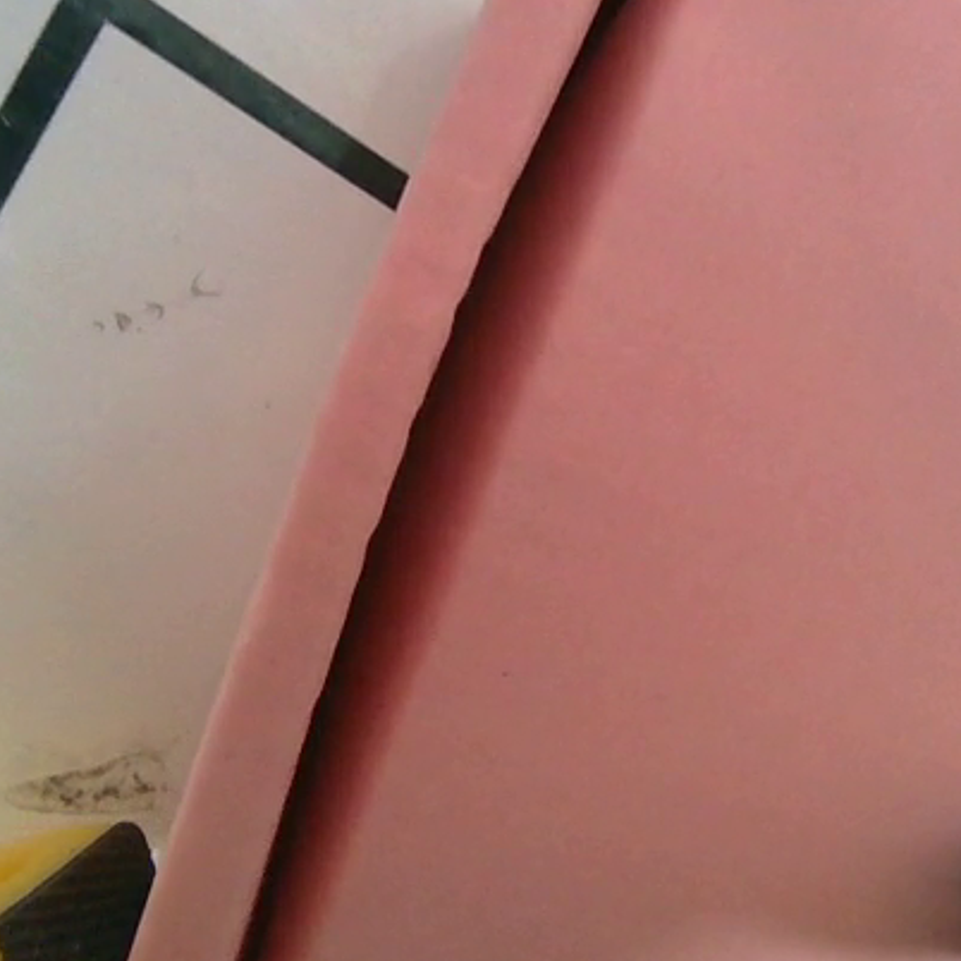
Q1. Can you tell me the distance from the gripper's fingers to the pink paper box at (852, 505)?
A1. 4.9 centimeters

